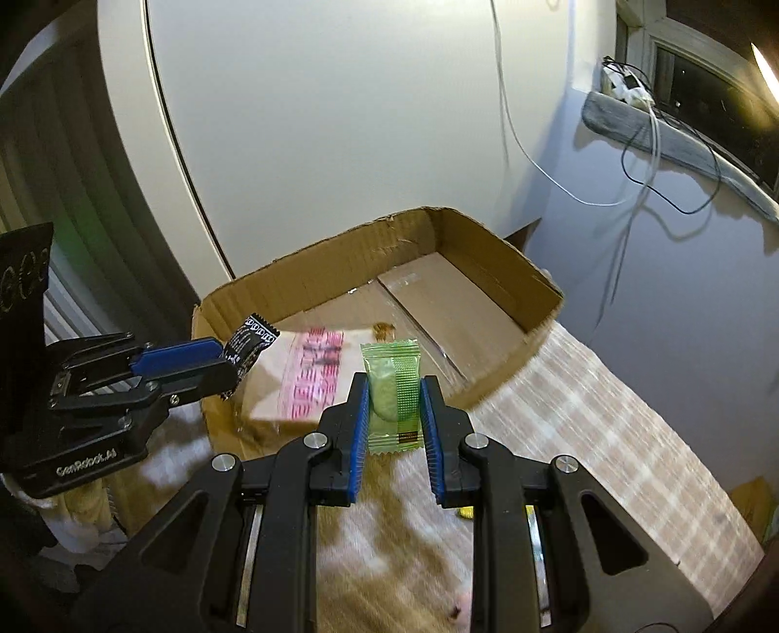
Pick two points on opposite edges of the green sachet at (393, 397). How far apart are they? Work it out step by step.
Physical span ≈ 4.8 cm
Edges: (389, 342), (397, 451)
Span in the image = √((397 − 389)² + (451 − 342)²) = 109 px
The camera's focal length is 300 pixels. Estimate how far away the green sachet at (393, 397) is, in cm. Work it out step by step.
Distance from the camera = focal length × physical span / span in the image = 300 × 4.8 / 109 = 13.2 cm
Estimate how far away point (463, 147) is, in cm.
35.6
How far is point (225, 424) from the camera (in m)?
0.17
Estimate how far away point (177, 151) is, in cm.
17.1
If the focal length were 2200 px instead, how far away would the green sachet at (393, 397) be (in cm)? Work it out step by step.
Distance from the camera = focal length × physical span / span in the image = 2200 × 4.8 / 109 = 96.9 cm
